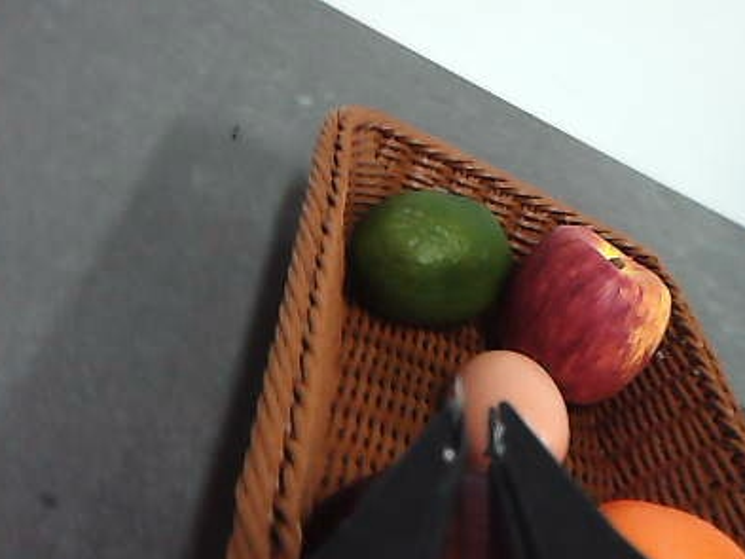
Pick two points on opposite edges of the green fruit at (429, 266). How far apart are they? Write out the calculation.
Physical size ≈ 5.6 cm
Edge pixels: (422, 325), (439, 191)
Size in pixels = √((439 − 422)² + (325 − 191)²) = 135 px
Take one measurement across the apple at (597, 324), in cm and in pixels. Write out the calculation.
Physical size ≈ 6.8 cm
Edge pixels: (523, 261), (644, 364)
Size in pixels = √((644 − 523)² + (364 − 261)²) = 159 px
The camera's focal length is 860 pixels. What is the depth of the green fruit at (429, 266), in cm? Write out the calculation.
Distance = focal length × physical size / size in pixels = 860 × 5.6 / 135 = 35.7 cm
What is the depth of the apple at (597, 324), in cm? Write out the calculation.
Distance = focal length × physical size / size in pixels = 860 × 6.8 / 159 = 36.8 cm
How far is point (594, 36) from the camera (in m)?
0.743
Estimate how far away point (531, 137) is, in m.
0.723
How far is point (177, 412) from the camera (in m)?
0.287
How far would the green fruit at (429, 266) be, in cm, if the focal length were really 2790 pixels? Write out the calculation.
Distance = focal length × physical size / size in pixels = 2790 × 5.6 / 135 = 115.7 cm
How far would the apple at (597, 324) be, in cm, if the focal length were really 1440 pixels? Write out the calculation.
Distance = focal length × physical size / size in pixels = 1440 × 6.8 / 159 = 61.6 cm
